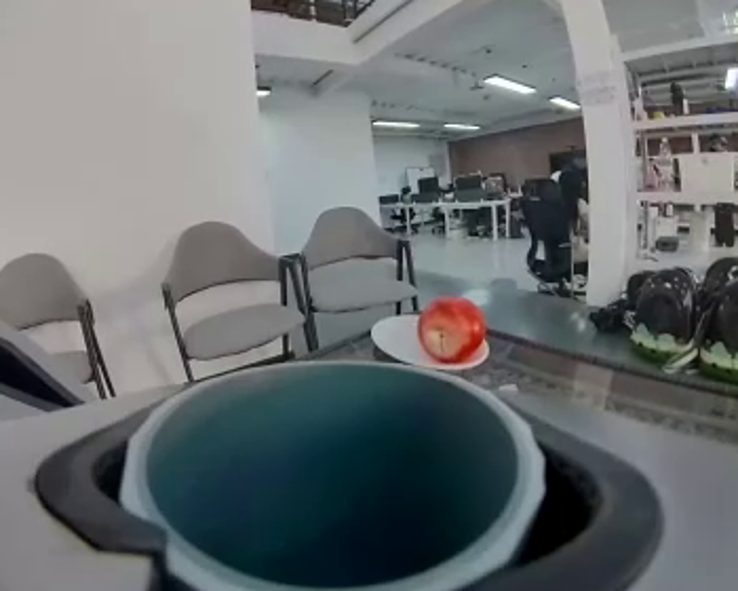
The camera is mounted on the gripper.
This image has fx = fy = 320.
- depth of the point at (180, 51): 0.97 m
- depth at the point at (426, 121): 5.10 m
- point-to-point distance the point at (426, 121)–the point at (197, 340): 5.46 m
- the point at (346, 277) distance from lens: 1.58 m
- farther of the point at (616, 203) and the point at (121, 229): the point at (616, 203)
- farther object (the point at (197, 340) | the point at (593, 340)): the point at (593, 340)
